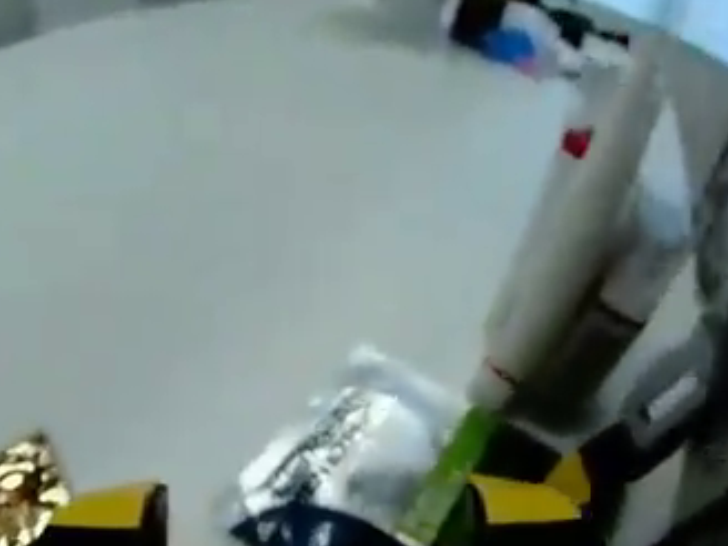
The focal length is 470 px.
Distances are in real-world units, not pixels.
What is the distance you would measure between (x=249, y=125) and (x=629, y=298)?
375mm

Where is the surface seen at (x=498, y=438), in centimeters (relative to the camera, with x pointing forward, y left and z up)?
(21.2, -6.7, -7.9)

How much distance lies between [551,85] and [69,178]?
2.589ft

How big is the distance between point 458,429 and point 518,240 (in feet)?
0.603

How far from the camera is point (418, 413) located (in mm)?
219

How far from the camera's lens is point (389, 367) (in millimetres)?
240

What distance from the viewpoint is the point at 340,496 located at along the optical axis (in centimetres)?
18.1

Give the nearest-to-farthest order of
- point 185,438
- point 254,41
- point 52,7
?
point 185,438, point 254,41, point 52,7

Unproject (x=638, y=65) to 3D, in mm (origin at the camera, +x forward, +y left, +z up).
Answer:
(111, -81, 59)

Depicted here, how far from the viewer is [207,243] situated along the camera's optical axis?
0.292 meters

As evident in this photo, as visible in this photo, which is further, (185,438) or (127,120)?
(127,120)

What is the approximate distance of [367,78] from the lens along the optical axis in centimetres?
59.9

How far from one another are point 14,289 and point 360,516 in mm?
239

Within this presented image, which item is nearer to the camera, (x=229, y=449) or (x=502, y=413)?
(x=229, y=449)

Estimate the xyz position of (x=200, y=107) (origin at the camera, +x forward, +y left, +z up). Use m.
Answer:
(0.459, 0.169, 0.178)

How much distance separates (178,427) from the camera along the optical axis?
193 millimetres

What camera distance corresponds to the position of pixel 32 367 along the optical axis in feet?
0.643

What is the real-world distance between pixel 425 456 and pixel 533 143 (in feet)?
1.415

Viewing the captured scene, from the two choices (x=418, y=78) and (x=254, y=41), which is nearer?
(x=418, y=78)

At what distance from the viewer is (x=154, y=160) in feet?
1.190

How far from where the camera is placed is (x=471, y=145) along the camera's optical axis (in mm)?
478

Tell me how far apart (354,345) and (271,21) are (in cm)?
82.2

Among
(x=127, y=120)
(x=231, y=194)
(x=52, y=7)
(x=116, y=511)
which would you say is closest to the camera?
(x=116, y=511)
